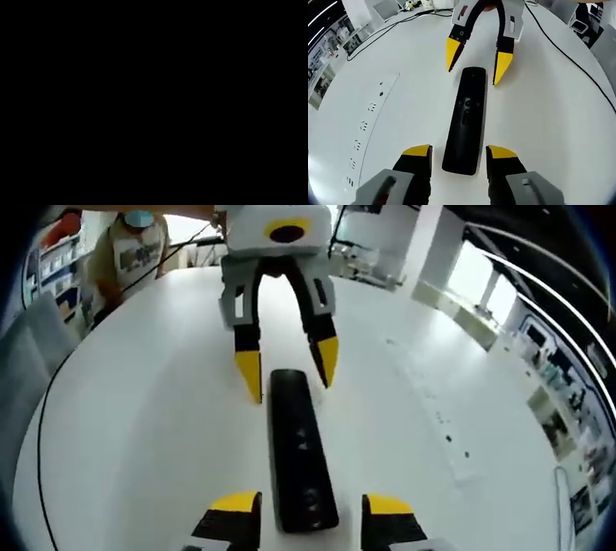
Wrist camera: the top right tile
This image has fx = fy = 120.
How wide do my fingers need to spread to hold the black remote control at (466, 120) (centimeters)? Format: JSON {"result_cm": 4.0}
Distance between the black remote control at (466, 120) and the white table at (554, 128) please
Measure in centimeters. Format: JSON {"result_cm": 12.9}
